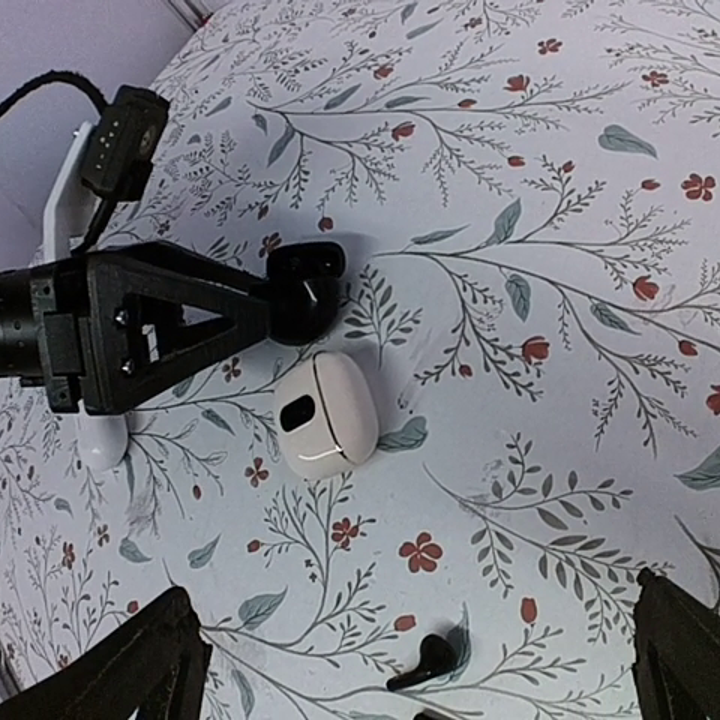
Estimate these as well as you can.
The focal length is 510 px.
camera to the charging case distance pls
Spell it out.
=> eight inches
